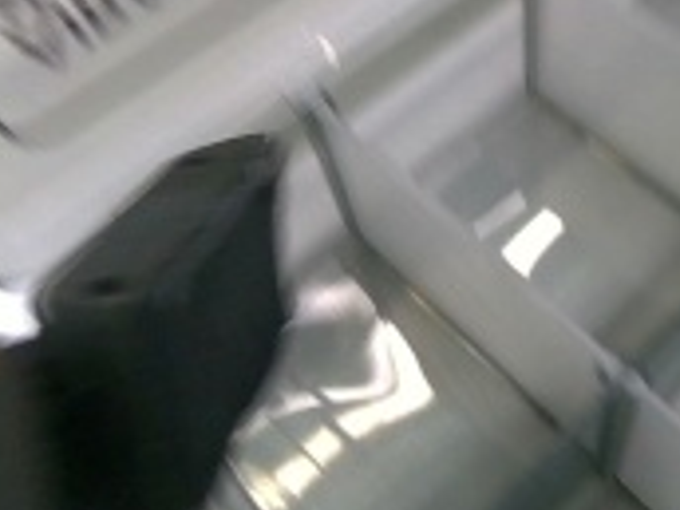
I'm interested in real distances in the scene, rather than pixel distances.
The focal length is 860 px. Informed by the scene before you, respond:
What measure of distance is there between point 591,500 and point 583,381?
30 mm

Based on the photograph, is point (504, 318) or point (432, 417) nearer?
point (504, 318)

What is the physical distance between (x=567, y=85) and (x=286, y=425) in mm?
83

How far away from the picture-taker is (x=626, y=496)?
136mm

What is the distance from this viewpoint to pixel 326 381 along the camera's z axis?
159mm

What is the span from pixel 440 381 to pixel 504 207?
3.8 centimetres

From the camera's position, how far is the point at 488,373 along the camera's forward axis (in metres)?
0.152

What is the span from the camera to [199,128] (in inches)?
7.58

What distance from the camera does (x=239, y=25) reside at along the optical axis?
0.675 feet

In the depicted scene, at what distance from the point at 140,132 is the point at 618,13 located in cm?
10.8

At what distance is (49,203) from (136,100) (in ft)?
0.096

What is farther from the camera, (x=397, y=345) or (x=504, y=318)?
(x=397, y=345)

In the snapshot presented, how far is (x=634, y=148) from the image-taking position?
0.160m

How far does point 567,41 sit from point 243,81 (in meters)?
0.077

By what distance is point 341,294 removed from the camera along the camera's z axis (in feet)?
0.545

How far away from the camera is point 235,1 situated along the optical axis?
210mm

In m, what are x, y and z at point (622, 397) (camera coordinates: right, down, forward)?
(0.036, 0.018, 0.106)

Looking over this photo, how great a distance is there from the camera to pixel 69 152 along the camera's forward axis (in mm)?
197

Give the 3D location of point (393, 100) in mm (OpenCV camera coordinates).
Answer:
(12, -33, 184)

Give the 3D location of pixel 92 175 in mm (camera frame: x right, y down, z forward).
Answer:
(-50, -17, 192)
